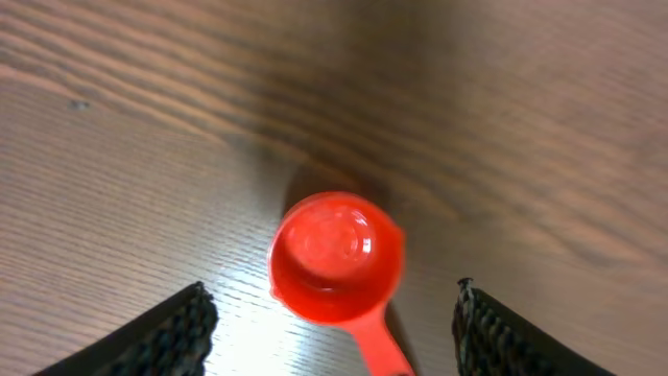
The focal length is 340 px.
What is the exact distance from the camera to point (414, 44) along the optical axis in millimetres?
186

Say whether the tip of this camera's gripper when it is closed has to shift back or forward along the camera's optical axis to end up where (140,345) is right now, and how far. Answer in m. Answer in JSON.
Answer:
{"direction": "back", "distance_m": 0.029}

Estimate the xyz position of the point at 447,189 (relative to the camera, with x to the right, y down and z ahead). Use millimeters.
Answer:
(63, 1, 193)

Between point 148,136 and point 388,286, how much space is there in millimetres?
147

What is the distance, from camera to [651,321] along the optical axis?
0.680 feet

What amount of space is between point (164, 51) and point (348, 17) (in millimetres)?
99

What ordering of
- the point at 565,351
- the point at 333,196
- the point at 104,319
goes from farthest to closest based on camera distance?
the point at 104,319 > the point at 333,196 > the point at 565,351

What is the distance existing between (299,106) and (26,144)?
0.471ft

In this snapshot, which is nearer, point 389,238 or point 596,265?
point 389,238

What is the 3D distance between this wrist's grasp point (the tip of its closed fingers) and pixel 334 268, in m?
0.087

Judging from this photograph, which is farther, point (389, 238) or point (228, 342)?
point (228, 342)

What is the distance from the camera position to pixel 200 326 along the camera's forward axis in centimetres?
9.2

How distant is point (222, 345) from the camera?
189 mm

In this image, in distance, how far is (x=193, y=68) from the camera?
179mm

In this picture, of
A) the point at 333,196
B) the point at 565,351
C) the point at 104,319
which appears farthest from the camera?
the point at 104,319

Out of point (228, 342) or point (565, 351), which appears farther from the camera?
point (228, 342)

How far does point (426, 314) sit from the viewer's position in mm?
197

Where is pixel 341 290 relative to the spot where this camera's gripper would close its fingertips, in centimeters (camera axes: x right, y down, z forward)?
(0.4, 2.1, 8.6)

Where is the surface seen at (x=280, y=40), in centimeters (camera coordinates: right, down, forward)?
(-3.0, -7.9, 18.1)

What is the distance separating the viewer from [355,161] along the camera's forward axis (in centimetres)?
18.8

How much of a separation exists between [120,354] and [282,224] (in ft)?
0.324

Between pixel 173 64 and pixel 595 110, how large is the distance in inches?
9.40

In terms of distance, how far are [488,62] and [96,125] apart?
0.710 ft

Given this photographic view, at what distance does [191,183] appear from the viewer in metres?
0.183

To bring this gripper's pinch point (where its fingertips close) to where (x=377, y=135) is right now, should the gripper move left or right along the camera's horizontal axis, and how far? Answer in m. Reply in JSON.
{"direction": "right", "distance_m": 0.024}

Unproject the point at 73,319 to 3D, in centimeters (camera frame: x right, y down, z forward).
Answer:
(-14.3, 7.1, 18.3)

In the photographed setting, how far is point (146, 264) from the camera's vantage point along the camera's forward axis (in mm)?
183
